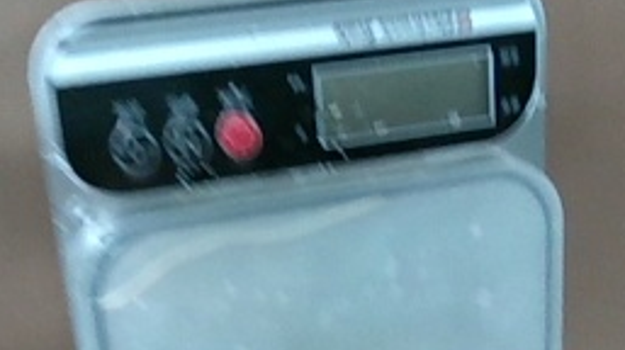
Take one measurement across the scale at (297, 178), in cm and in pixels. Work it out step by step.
True span ~ 14.6 cm
Edge pixels: (70, 319), (559, 234)
Span in pixels = sqrt((559 - 70)**2 + (319 - 234)**2) = 496 px
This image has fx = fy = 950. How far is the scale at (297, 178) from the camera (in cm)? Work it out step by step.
Depth = focal length * true span / span in pixels = 950 * 14.6 / 496 = 28.0 cm
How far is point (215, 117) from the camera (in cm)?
25.8
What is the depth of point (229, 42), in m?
0.253
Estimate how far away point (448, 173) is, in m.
0.273
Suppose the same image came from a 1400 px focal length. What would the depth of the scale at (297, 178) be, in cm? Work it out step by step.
Depth = focal length * true span / span in pixels = 1400 * 14.6 / 496 = 41.2 cm
